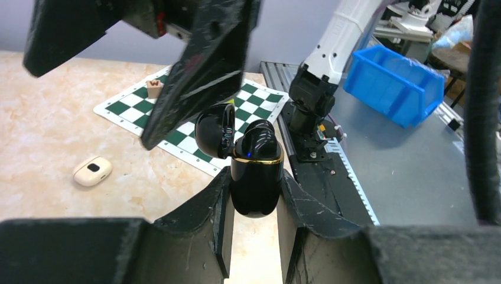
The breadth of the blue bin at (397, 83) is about 25.2 centimetres.
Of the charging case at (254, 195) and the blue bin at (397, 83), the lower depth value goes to the charging case.
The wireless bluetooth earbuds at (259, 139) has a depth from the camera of 10.3 centimetres.
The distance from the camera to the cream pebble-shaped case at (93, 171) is 40.0 centimetres.
